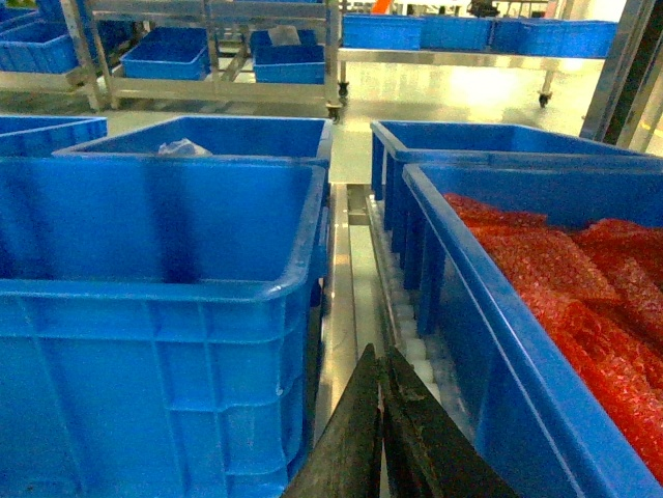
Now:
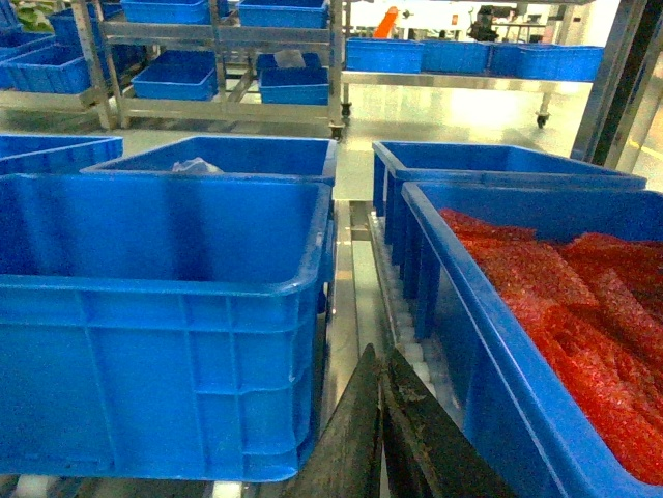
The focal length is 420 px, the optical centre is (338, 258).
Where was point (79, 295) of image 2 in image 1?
[22, 301]
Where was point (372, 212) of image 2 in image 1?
[370, 195]
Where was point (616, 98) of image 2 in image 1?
[631, 74]
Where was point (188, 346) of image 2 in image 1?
[156, 358]
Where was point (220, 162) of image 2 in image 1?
[208, 143]
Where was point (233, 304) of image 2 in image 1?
[208, 311]
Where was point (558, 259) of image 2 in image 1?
[574, 248]
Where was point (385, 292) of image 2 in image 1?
[385, 282]
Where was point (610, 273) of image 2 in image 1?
[631, 263]
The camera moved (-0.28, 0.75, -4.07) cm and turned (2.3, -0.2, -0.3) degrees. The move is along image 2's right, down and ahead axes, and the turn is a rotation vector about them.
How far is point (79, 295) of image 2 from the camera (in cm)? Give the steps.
Same point in image 1: (22, 301)
Lens distortion: small
Without the rotation = (22, 301) rotated by (-2.3, 0.2, 0.3) degrees = (23, 316)
Parallax in x = 23 - 79 = -56 px
Pixels from centre = 23 - 338 = -315 px
Depth = (focal length · move right - pixels from centre · move ahead) / parallax = (420 · (-0.28) - (-315) · (-4.07)) / (-56) = (-117.6 - 1282.05) / (-56) = -1399.65 / (-56) = 25.0 cm
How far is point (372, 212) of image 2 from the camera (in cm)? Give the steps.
Same point in image 1: (370, 195)
Lens distortion: small
Without the rotation = (370, 195) rotated by (-2.3, 0.2, 0.3) degrees = (372, 212)
Parallax in x = 372 - 372 = 0 px, too small to triangulate
Depth by eye ≈ 104.8 cm
